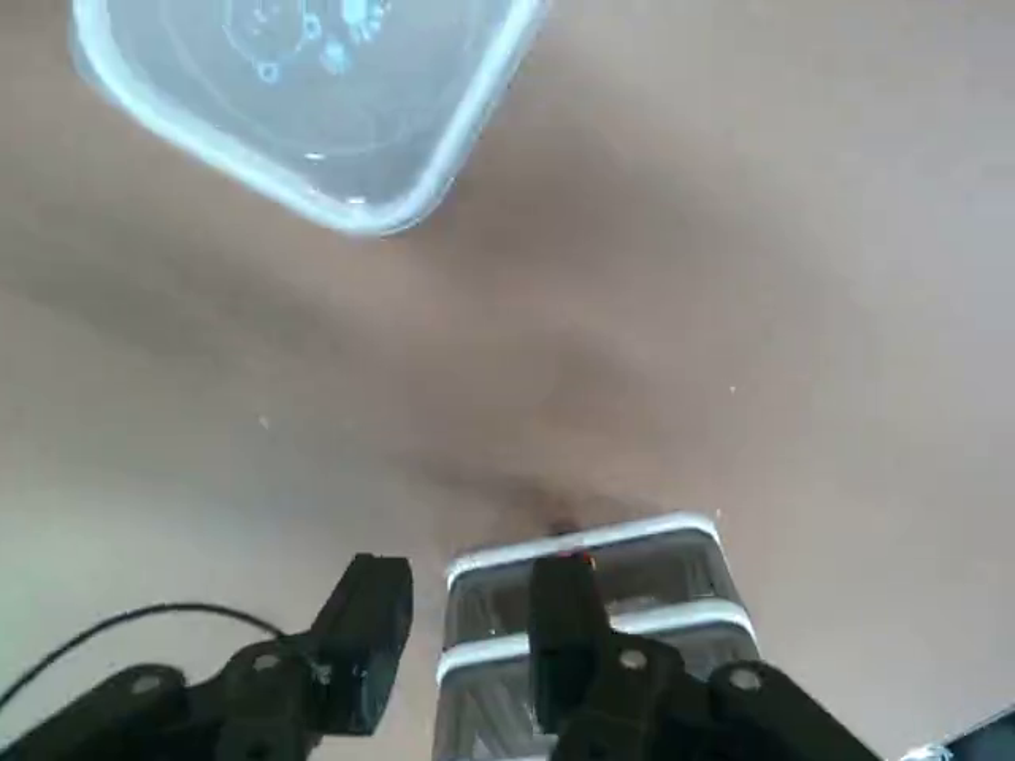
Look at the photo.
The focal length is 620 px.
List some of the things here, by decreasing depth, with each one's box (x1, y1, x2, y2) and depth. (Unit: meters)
- clear plastic container: [444, 512, 739, 648], 0.265 m
- clear plastic container: [431, 601, 758, 761], 0.232 m
- clear plastic container: [71, 0, 549, 235], 0.189 m

